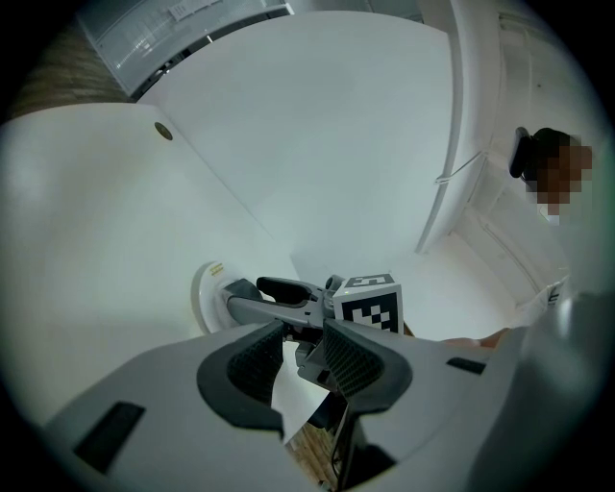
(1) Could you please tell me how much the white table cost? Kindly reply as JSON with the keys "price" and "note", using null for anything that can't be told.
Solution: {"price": null, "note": "The photo doesn't show what the table cost, so I can't tell."}
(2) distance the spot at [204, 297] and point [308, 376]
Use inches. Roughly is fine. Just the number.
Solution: 7
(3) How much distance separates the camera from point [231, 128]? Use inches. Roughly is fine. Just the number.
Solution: 13
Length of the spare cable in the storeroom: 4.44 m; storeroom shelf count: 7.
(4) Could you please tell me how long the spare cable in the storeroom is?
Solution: The spare cable in the storeroom is 4.44 m long.
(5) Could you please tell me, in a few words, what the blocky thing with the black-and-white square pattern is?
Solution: A cube with fiducial markers
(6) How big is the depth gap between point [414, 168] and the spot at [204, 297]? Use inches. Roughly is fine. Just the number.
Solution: 22
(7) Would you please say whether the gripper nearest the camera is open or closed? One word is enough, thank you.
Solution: Open
